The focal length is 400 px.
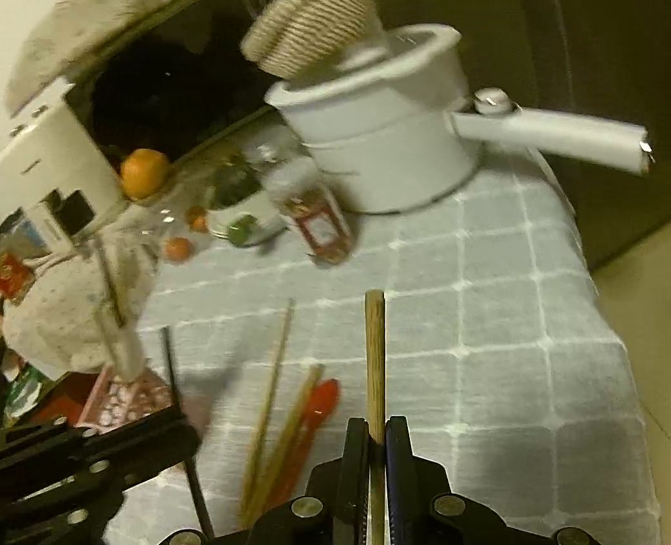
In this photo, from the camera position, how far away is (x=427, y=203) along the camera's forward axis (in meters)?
0.454

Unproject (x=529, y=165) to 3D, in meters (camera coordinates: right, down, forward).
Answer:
(0.231, -0.139, 0.431)

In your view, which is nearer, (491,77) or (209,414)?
(209,414)

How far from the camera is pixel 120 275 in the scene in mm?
693

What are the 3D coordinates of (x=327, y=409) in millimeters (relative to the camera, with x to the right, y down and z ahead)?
(-8, 113, 316)

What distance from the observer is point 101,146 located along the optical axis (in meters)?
0.564

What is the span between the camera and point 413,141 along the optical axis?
0.391 m

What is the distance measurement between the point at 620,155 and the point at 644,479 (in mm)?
254

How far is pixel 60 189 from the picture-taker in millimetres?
622

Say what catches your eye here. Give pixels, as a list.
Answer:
- wooden chopstick [374, 352]

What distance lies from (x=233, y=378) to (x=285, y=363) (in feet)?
0.208

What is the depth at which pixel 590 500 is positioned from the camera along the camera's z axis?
0.582 ft

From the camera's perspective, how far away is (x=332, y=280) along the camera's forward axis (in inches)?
17.02

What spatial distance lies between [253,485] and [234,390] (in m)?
0.109

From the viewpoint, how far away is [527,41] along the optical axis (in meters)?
0.413

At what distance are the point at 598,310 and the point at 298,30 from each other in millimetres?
395

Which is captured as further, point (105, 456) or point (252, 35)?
point (252, 35)

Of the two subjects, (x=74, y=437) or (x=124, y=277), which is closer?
(x=74, y=437)
